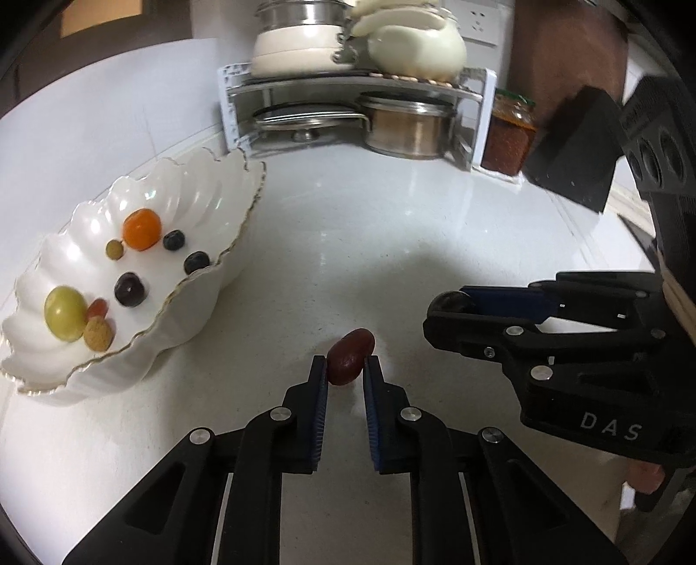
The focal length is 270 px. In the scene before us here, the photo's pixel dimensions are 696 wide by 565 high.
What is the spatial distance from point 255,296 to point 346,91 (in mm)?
504

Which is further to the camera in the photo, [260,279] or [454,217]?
[454,217]

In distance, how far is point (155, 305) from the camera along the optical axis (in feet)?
0.548

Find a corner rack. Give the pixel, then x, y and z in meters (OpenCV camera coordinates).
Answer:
(319, 81), at (-0.035, -0.286, 0.275)

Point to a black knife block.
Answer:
(573,152)

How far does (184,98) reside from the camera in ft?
0.921

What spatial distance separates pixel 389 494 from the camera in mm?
101

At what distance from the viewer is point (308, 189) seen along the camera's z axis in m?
0.289

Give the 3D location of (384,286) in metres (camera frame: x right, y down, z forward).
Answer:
(0.028, -0.006, 0.190)

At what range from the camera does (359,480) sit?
0.107 meters

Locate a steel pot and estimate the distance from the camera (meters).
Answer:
[407,126], 0.320 meters

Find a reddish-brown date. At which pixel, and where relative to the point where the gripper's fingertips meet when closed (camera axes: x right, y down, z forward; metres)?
[350, 355], offset (0.003, -0.007, -0.011)

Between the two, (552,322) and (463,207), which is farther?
(463,207)

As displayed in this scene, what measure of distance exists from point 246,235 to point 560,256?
0.986 ft

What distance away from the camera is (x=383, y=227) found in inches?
9.38

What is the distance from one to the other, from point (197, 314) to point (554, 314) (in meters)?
0.181

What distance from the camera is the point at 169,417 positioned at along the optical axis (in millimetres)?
122

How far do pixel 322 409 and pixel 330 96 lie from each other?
590 mm

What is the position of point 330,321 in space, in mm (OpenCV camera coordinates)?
(-9, 17, 170)

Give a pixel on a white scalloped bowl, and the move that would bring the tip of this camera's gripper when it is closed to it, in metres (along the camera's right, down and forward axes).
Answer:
[204, 295], offset (-0.069, -0.035, -0.012)

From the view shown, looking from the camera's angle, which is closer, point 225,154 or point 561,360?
point 561,360

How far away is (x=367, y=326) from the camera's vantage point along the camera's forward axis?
0.168 metres
